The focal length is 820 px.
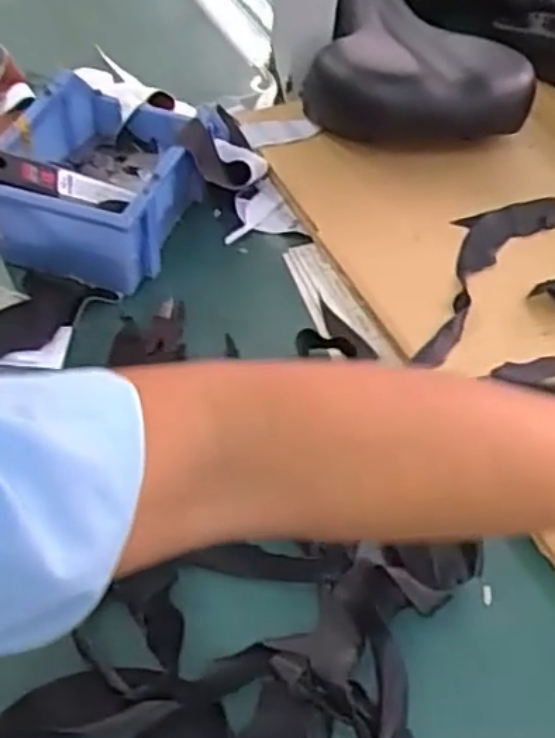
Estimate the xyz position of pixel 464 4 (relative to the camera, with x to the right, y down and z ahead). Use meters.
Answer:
(0.183, -0.358, 0.780)

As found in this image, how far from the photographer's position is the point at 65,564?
243mm

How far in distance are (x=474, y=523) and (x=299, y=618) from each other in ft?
0.487

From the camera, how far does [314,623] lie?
44.0 centimetres

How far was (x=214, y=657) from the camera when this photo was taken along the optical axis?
430 mm

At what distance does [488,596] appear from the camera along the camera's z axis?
455 millimetres

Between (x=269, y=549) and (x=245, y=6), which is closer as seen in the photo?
(x=269, y=549)

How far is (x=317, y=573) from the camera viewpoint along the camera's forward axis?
0.451 m

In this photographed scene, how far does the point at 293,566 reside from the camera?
454 millimetres

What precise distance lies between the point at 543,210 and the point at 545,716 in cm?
38.1

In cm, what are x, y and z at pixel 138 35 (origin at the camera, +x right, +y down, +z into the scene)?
(-15.1, -36.3, 87.6)

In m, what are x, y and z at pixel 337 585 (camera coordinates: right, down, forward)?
(0.032, 0.115, 0.448)

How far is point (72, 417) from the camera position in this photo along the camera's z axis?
0.259 m

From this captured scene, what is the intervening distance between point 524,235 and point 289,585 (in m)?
0.338

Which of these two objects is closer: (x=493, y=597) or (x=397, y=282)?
(x=493, y=597)

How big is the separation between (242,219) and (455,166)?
0.190 m

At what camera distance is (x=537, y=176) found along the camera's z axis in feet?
2.190

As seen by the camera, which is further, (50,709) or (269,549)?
(269,549)

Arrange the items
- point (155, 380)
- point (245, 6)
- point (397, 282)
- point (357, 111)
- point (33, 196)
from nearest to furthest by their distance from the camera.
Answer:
point (155, 380), point (33, 196), point (397, 282), point (357, 111), point (245, 6)

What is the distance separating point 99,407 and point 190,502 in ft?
0.155

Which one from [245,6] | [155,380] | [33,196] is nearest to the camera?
[155,380]

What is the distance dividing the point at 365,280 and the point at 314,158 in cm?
14.0

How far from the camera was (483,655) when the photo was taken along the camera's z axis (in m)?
0.438
